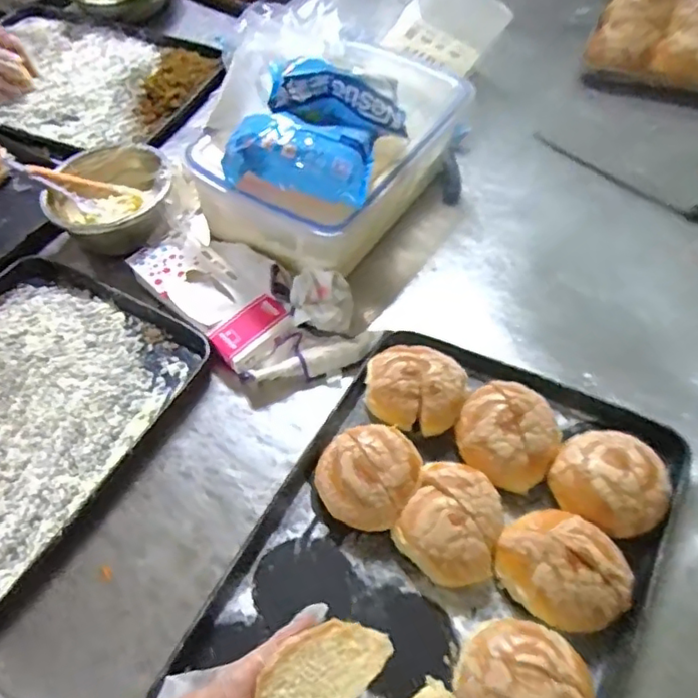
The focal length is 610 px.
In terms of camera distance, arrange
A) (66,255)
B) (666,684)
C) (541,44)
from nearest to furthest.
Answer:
(666,684) < (66,255) < (541,44)

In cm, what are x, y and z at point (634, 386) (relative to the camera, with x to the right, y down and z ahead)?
(36.3, 5.4, 83.9)

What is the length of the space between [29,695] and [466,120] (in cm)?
109.5

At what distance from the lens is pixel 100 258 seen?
96.9cm

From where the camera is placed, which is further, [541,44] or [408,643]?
[541,44]

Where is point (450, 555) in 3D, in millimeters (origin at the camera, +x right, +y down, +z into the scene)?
(105, 223, 650)

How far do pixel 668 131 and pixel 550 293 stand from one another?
1.312ft

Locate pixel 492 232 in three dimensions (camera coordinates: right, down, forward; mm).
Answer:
(218, -179, 1011)

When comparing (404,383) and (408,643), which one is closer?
(408,643)

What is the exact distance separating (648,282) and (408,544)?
0.545 metres

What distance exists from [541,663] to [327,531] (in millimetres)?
259

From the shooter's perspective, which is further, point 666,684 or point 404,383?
point 404,383

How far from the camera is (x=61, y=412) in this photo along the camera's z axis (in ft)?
2.487

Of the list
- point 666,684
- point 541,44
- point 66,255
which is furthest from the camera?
point 541,44

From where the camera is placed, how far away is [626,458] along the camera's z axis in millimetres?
695

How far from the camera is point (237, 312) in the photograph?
861 mm

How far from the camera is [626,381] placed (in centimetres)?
84.4

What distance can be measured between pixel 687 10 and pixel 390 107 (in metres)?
0.711

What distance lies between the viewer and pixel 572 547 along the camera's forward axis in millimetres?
638

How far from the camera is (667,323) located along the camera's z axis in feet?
2.939

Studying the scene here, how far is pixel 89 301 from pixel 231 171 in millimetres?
288

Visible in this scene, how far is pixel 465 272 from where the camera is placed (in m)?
0.966

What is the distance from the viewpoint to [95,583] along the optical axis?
64.9 cm
